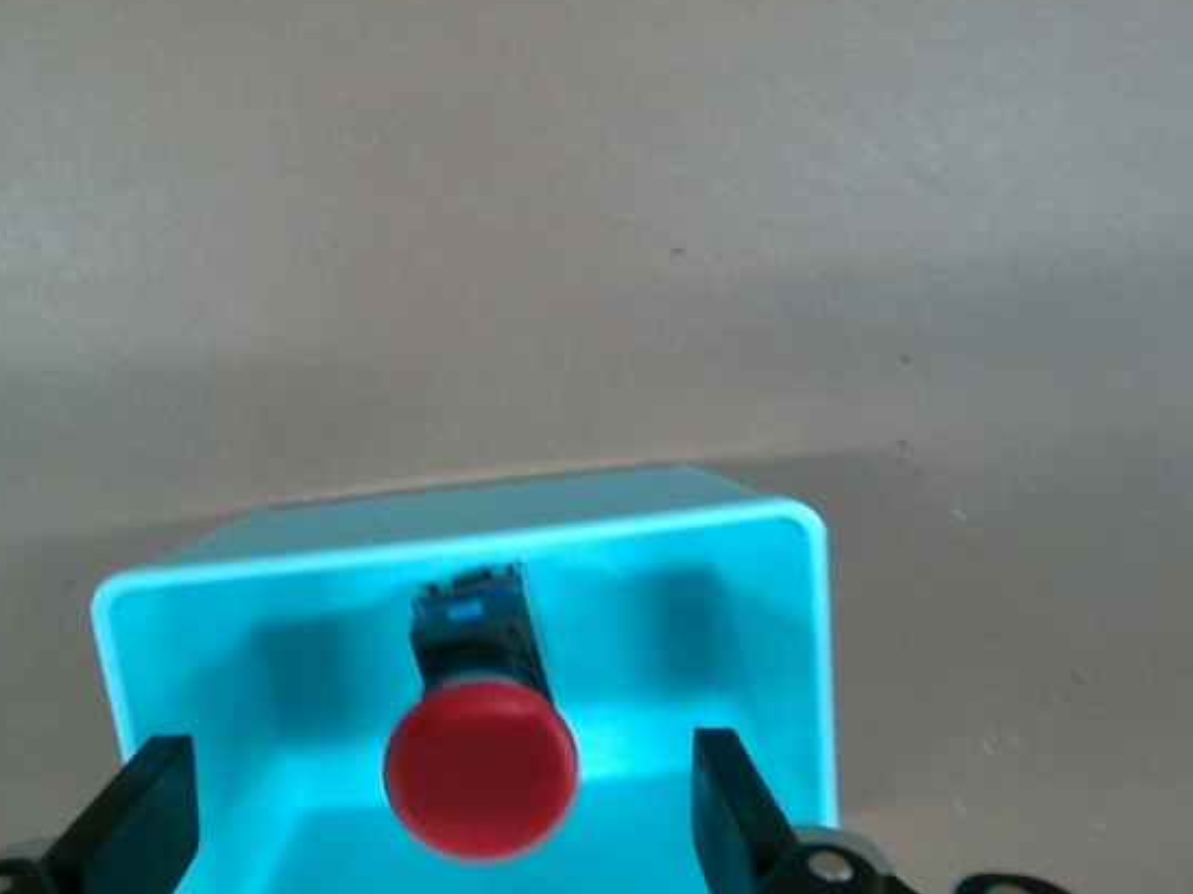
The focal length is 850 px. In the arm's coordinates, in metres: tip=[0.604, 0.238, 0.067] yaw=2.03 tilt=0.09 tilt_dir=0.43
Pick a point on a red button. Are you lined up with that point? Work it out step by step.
Red button: at (483, 755)
Going straight down, the gripper lands at: (448, 751)
Error right in the image ≈ 0.007 m
Error up in the image ≈ 0.002 m
Image right, in the arm's axes = (cos(yaw), sin(yaw)) = (cos(2.03), sin(2.03)) = (-0.443, 0.896)
Image up, in the arm's axes = (-sin(yaw), cos(yaw)) = (-0.896, -0.443)
Move = error right × image right + error up × image up = 0.007 × (-0.443, 0.896) + 0.002 × (-0.896, -0.443) = (-0.005, 0.005) m
New position = tip + move = (0.604, 0.238) + (-0.005, 0.005) = (0.599, 0.243) m
Distance to move = √((-0.005)² + 0.005²) = 0.007 m
Lined up (within 0.02 m)? 0.007 < 0.02, so yes
